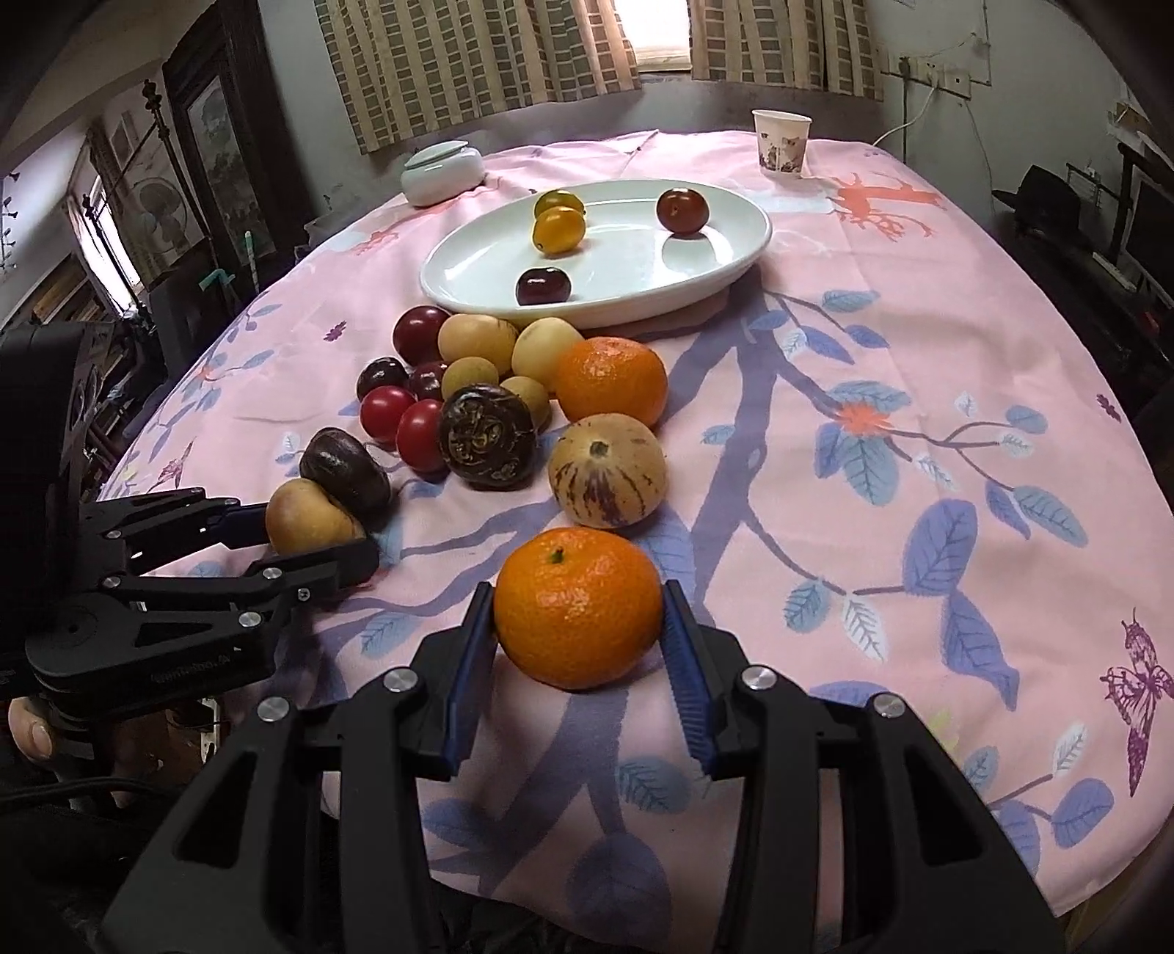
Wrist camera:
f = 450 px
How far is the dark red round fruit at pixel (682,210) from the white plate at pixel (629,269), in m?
It's about 0.071 m.
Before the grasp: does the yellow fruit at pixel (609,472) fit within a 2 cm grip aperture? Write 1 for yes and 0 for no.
0
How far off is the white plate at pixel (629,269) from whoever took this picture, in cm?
28.8 cm.
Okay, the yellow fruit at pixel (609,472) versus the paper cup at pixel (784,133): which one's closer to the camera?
That's the yellow fruit.
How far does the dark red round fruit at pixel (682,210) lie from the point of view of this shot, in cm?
Roughly 29.0 cm.
